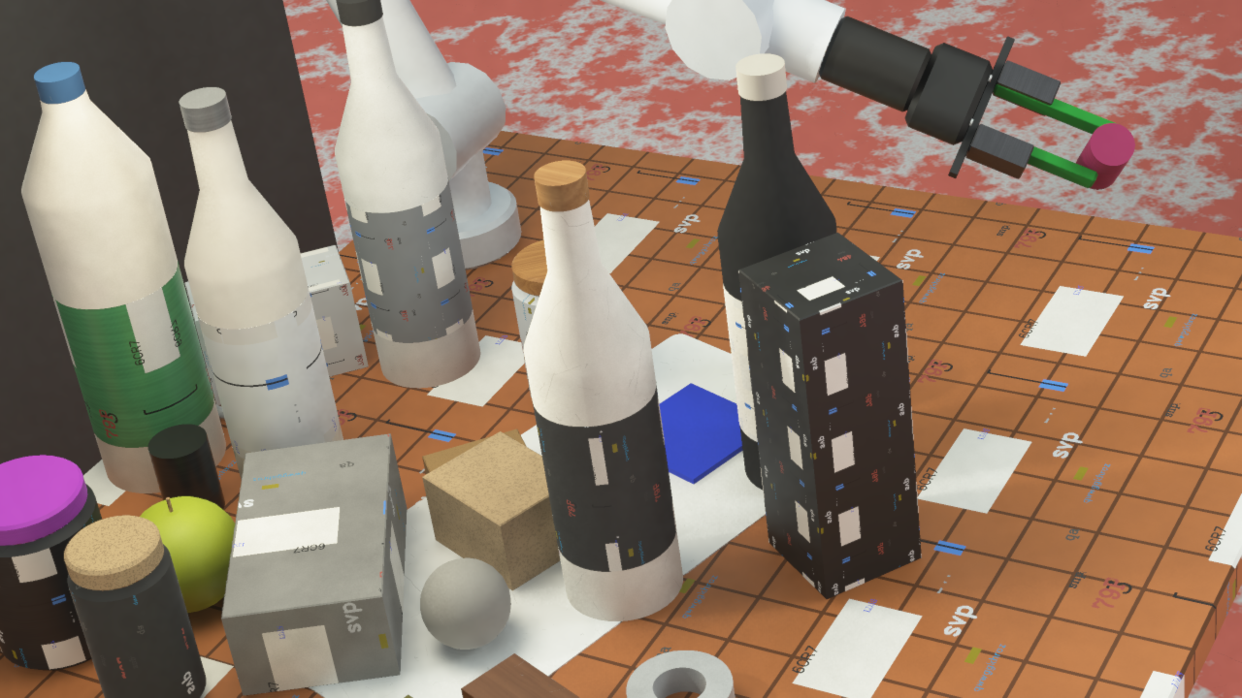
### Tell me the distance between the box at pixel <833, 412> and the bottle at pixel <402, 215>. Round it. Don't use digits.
forty centimetres

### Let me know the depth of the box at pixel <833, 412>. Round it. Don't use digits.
one hundred thirty-six centimetres

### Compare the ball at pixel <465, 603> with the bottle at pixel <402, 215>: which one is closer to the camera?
the ball

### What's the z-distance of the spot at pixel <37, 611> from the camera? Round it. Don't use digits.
one hundred forty-three centimetres

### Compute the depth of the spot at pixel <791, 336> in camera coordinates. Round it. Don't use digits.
one hundred thirty-three centimetres

